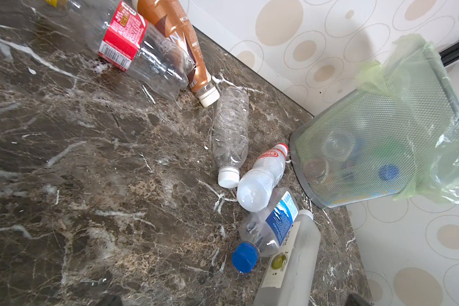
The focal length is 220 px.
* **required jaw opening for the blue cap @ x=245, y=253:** 3.0 centimetres
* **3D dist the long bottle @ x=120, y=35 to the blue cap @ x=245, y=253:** 26.9 centimetres
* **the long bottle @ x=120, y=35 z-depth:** 23.4 centimetres
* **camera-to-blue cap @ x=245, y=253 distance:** 27.8 centimetres
